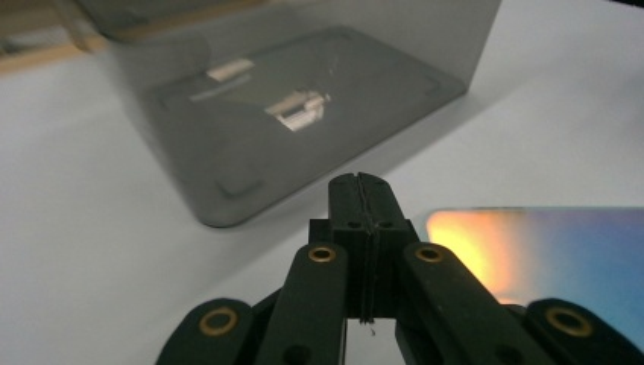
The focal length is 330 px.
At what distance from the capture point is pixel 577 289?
0.476 feet

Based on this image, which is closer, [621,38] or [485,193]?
[485,193]

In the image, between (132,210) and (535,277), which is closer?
(535,277)

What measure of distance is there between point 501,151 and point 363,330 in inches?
5.84

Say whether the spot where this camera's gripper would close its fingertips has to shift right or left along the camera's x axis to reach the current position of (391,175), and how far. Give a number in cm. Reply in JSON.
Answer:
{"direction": "right", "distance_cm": 3.1}

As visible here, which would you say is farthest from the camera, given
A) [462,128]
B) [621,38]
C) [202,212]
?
[621,38]

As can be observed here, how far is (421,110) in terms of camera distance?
221 millimetres

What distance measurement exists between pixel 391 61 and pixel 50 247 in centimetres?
19.5

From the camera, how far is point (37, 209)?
181 millimetres

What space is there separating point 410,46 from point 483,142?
0.286 ft

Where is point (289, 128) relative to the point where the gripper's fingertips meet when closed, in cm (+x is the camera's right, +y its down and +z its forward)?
(-2.5, -3.2, 3.7)

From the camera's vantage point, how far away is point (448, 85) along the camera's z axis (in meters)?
0.23

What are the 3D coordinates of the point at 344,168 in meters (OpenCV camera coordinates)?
(0.013, -0.009, 0.199)

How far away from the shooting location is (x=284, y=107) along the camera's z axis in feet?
0.46

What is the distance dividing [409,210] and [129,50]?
0.465 feet

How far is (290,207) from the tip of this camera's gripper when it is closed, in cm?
7.1

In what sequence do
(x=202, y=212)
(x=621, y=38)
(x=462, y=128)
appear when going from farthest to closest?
(x=621, y=38) > (x=462, y=128) > (x=202, y=212)

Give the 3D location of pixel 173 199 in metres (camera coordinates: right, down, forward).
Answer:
(-0.084, 0.010, 0.184)

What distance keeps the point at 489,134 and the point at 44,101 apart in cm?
33.0

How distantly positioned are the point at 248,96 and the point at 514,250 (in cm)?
14.2

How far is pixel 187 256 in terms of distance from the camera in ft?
0.52

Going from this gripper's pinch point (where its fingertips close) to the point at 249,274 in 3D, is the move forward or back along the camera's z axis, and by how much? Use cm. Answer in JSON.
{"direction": "forward", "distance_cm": 3.9}

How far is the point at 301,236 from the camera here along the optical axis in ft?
0.55

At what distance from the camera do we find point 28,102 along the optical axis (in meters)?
0.25

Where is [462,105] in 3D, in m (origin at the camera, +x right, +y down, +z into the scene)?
(0.104, -0.057, 0.244)

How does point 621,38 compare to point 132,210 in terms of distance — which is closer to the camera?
point 132,210

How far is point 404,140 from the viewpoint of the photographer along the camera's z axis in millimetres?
216
